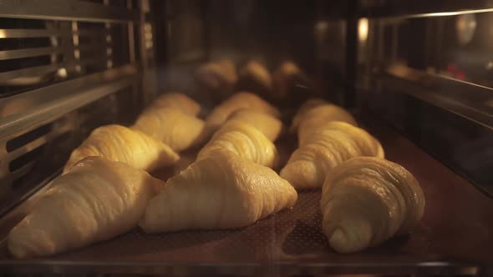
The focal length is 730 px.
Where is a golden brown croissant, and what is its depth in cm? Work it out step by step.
Position in the image: (217, 196)
Opposite edges: (145, 211), (287, 183)
Span in pixels = √((287 - 145)² + (211 - 183)²) = 145 px
True span ≈ 12.5 cm
Depth = focal length × true span / span in pixels = 730 × 12.5 / 145 = 62.9 cm
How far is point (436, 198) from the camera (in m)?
0.69
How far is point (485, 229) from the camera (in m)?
0.62
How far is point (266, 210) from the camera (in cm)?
65.0
